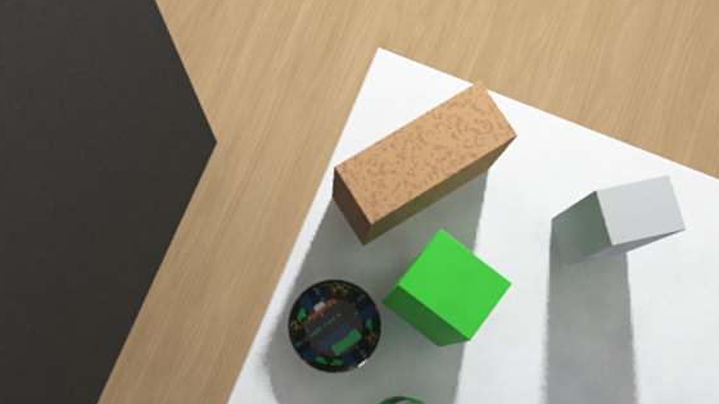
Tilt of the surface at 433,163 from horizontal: 0°
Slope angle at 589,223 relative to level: 90°
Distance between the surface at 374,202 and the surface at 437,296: 0.12m
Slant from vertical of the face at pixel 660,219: 90°
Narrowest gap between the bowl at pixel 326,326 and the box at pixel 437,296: 0.01m
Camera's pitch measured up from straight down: 13°
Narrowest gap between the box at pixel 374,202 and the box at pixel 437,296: 0.04m
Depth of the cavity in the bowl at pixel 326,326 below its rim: 0.03m
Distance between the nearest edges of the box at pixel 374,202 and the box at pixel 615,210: 0.09m
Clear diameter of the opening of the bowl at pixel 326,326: 0.10m
